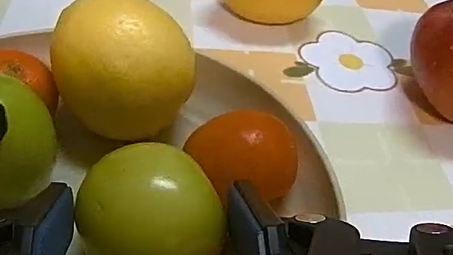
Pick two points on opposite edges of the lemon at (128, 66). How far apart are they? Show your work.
Actual span ≈ 5.5 cm
Endpoints: (51, 66), (195, 66)
Span in pixels = 195 − 51 = 144 px
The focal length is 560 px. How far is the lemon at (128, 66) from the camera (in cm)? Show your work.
Depth = focal length × actual span / span in pixels = 560 × 5.5 / 144 = 21.4 cm
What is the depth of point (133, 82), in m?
0.205
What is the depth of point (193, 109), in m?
0.240
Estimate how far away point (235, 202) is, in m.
0.132
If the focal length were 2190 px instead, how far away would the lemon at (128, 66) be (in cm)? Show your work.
Depth = focal length × actual span / span in pixels = 2190 × 5.5 / 144 = 83.6 cm
